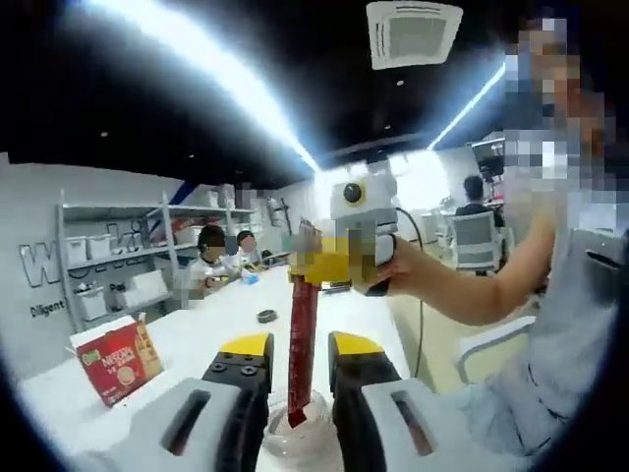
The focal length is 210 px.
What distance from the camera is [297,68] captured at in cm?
169.9

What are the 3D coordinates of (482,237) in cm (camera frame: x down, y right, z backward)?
(-1.1, 161.4, -141.7)

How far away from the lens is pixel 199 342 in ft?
1.98

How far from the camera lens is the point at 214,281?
1.48 meters

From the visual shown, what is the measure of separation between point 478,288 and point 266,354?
11.30 inches

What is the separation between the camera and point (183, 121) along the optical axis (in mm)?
1957

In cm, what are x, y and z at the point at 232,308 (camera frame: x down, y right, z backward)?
(35.8, -38.9, -97.5)

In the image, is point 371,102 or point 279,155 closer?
point 371,102

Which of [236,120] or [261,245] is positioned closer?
[236,120]

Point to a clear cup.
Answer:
(295, 437)

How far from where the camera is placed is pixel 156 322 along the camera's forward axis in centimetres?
87.5

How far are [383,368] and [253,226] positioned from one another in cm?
499.4

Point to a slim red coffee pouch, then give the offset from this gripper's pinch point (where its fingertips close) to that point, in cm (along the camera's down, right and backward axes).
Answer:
(303,338), offset (1.5, -0.1, -0.1)

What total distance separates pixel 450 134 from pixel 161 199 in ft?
21.11

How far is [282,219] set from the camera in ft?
8.24

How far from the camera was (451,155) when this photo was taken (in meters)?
4.13

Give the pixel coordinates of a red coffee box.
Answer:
(119, 362)

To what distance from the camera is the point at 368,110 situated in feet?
9.50

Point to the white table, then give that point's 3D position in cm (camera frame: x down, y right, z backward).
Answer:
(206,325), at (37.7, -43.7, -76.3)

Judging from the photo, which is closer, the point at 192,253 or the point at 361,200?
the point at 361,200

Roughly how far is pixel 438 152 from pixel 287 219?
15.006 ft
